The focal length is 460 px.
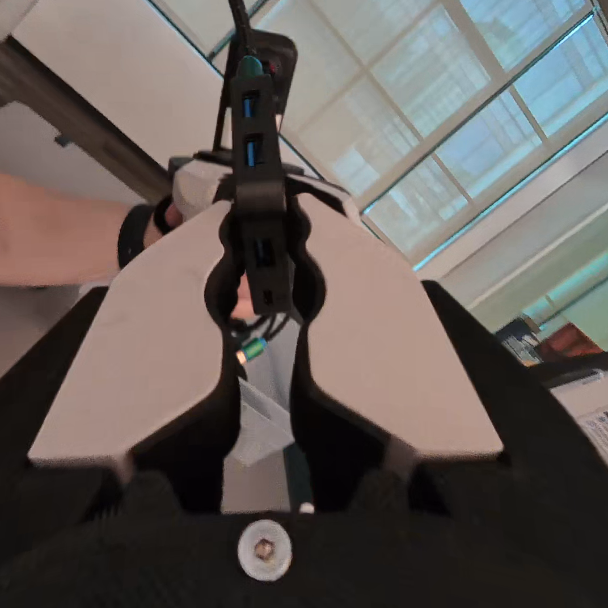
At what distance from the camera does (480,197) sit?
3572 millimetres

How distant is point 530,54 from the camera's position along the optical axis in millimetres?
2989

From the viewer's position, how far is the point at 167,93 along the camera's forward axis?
2.626 m

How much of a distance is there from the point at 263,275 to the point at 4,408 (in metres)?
0.074

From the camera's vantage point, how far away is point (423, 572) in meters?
0.054

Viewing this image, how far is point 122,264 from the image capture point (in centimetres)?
33.4

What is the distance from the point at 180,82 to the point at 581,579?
3.022 m

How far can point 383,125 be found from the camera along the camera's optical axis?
3.096 m

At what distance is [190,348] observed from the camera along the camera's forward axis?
3.20 inches

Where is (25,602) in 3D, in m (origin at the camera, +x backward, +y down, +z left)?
(-0.050, 0.030, 0.029)

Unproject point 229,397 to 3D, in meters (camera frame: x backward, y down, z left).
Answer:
(-0.077, 0.014, 0.013)

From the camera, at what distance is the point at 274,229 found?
118 mm

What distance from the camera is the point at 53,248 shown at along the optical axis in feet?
1.146

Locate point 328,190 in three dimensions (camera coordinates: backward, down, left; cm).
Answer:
(-23.4, -6.1, -1.2)

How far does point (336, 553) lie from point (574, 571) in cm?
2.7
